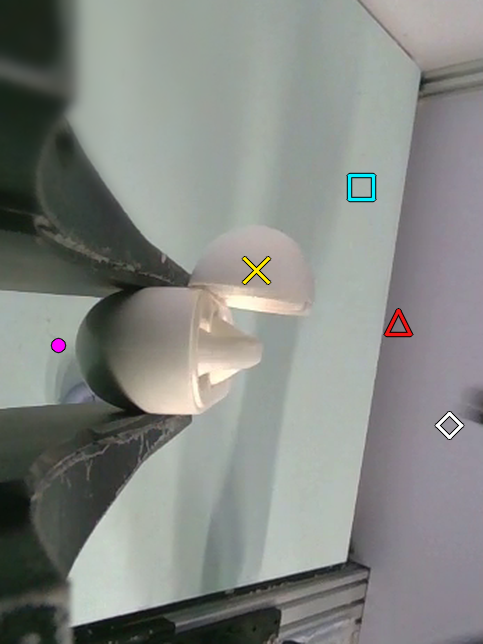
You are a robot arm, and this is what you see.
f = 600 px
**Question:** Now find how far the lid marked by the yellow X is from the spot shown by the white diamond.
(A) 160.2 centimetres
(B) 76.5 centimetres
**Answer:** B

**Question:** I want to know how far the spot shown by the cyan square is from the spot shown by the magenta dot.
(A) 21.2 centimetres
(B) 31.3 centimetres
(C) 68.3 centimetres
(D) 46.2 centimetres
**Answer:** D

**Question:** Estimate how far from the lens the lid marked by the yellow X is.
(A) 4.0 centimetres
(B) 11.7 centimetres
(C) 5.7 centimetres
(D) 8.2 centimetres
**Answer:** B

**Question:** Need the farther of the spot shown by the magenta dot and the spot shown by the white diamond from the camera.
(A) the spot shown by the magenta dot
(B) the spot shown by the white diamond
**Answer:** B

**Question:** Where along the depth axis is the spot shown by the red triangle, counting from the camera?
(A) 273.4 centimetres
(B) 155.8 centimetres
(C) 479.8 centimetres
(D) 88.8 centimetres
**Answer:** D

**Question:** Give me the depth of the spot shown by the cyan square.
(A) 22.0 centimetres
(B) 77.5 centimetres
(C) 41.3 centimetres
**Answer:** B

